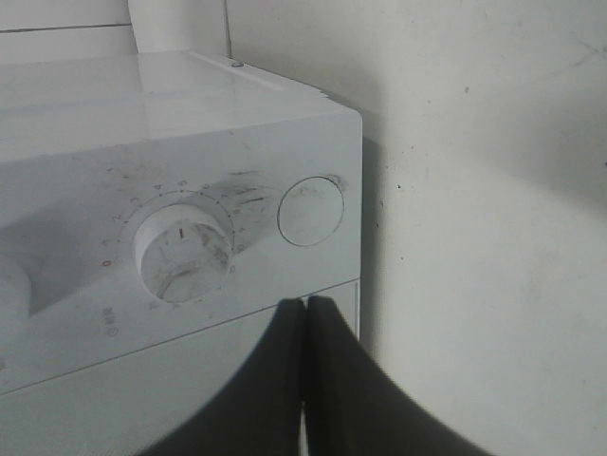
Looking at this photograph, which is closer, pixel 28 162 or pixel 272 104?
pixel 28 162

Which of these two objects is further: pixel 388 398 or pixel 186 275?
pixel 186 275

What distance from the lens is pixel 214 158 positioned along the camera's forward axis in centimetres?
19.4

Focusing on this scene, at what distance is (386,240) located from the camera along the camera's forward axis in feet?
0.841

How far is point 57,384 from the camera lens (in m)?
0.198

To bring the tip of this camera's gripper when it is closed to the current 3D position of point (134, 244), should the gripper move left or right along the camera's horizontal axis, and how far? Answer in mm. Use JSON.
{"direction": "left", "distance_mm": 68}

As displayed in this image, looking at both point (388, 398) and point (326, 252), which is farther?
point (326, 252)

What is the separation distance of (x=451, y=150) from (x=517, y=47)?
0.160 ft

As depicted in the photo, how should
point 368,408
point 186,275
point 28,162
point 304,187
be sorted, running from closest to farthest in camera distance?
1. point 368,408
2. point 28,162
3. point 186,275
4. point 304,187

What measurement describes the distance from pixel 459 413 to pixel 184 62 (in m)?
0.307

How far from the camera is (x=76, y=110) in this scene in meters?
0.225

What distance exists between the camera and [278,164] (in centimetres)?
20.8

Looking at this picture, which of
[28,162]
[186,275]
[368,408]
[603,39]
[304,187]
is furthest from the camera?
[304,187]

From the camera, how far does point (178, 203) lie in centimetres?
19.3

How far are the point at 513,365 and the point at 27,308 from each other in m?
0.183

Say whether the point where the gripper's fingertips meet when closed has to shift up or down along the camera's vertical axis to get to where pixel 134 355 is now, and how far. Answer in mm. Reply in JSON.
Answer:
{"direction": "down", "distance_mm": 33}

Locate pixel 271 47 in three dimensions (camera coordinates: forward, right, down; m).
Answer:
(0.343, -0.023, -0.117)

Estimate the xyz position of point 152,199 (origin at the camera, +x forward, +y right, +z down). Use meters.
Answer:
(0.188, -0.060, -0.004)

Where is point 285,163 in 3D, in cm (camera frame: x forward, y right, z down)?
(21.0, -0.8, -2.0)

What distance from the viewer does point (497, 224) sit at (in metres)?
0.182

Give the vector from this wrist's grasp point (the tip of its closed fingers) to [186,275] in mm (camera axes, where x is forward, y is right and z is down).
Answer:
(68, -47, -5)

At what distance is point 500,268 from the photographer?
0.185 m

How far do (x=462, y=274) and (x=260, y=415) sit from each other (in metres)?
0.157

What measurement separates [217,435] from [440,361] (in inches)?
7.60

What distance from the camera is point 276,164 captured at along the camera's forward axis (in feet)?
0.682

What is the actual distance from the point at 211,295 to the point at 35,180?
87 millimetres

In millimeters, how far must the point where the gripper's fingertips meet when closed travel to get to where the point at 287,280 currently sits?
113
